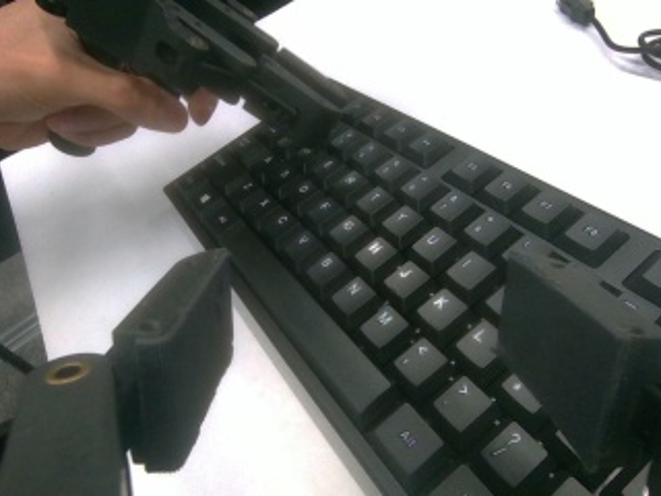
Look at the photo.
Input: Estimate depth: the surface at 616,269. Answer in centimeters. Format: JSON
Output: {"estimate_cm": 15.3}
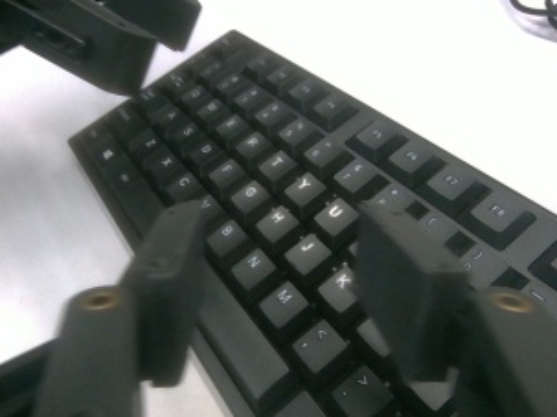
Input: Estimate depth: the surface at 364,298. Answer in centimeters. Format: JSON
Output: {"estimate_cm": 9.8}
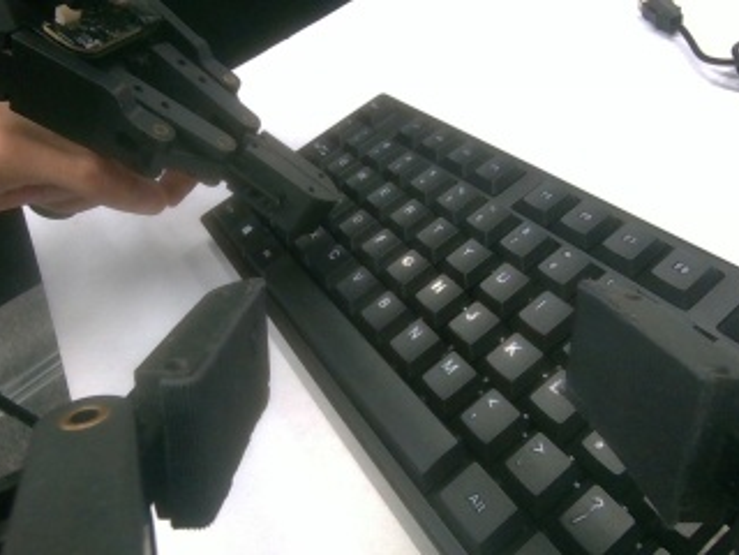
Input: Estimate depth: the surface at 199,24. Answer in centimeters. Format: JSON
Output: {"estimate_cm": 48.4}
